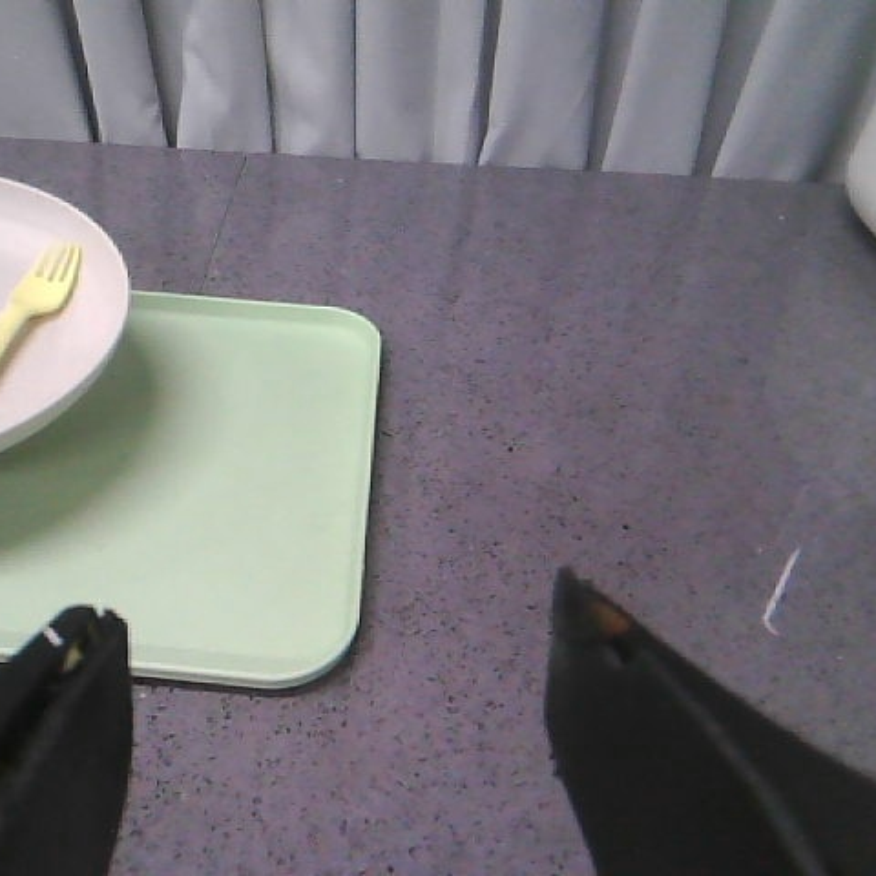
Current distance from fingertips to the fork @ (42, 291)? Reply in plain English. The distance from the fingertips to the fork @ (42, 291) is 40.8 cm.
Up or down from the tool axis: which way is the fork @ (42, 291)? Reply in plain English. To aim directly at the fork @ (42, 291), the end effector must shift, in its own frame, down.
